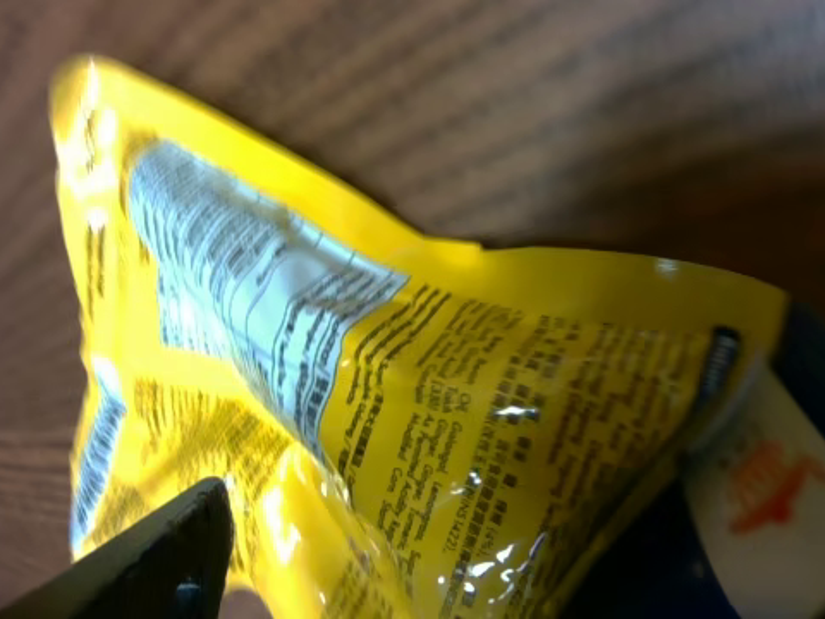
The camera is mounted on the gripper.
Distance between end-effector fingertips and the packet? [centimeters] Answer in JSON.

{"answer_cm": 2.6}

